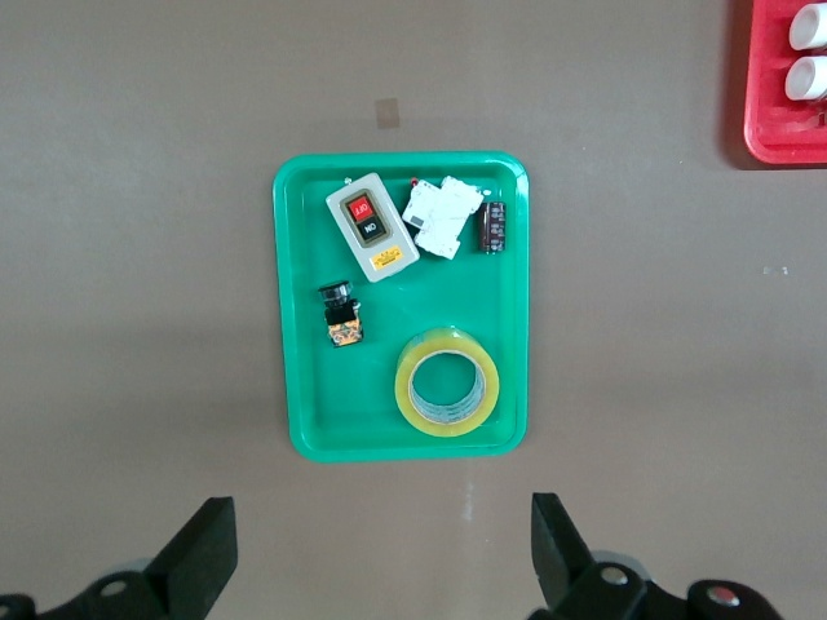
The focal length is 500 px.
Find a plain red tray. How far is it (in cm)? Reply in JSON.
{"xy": [785, 132], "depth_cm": 54.0}
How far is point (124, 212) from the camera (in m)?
0.530
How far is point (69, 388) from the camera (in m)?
0.560
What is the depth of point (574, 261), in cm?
55.9
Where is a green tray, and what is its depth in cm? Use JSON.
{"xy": [345, 419], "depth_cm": 57.9}
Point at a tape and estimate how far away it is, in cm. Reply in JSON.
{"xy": [441, 420], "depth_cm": 54.1}
